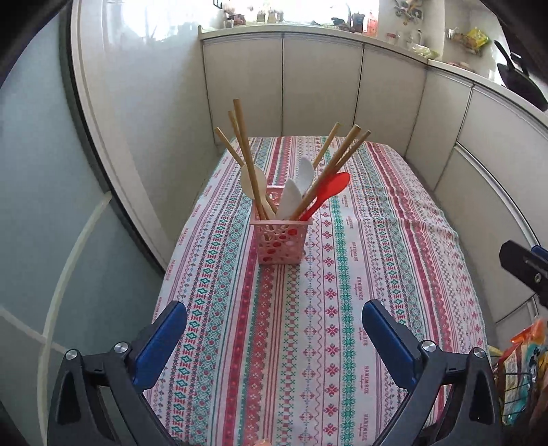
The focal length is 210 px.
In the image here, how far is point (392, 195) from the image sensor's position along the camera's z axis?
18.48 inches

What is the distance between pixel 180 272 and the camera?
1.062ft

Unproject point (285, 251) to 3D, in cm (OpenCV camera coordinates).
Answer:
(1.4, 1.6, 31.2)

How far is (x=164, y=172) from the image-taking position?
0.648 m

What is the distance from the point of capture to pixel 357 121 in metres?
0.992

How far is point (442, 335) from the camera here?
245mm

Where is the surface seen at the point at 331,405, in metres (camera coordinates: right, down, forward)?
(0.072, 0.209, 0.203)

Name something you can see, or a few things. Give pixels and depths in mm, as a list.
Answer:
- patterned tablecloth (343, 309): 290 mm
- pink perforated basket (280, 242): 293 mm
- red spoon (329, 192): 234 mm
- wooden spoon (261, 177): 268 mm

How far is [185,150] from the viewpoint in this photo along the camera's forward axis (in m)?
0.785

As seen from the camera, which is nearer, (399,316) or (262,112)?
(399,316)

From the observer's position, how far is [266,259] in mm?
328

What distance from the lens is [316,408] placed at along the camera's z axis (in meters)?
0.201

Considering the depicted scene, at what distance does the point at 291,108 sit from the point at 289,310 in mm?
1057

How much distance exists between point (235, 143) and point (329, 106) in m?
0.666

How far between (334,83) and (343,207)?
85.3 cm

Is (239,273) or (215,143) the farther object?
(215,143)

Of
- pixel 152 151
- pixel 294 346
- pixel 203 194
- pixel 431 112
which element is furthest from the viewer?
pixel 431 112

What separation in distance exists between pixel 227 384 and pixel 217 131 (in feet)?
1.097
